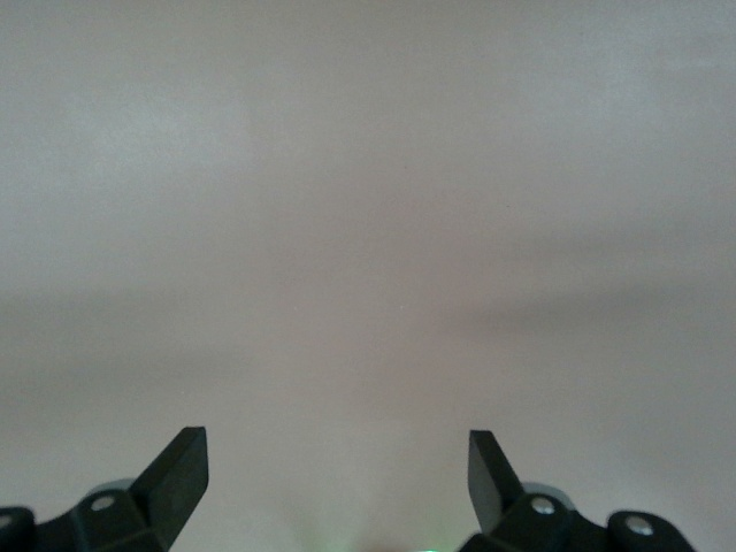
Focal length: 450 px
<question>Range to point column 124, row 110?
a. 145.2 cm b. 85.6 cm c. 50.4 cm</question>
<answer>c.</answer>
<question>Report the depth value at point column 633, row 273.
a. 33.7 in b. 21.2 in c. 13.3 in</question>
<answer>b.</answer>
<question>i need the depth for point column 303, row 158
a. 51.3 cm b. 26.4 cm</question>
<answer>a.</answer>
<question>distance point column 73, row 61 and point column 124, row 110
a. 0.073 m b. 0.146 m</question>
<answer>a.</answer>
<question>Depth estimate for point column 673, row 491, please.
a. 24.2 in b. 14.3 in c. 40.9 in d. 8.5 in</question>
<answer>a.</answer>
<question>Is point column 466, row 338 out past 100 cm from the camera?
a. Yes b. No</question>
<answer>b.</answer>
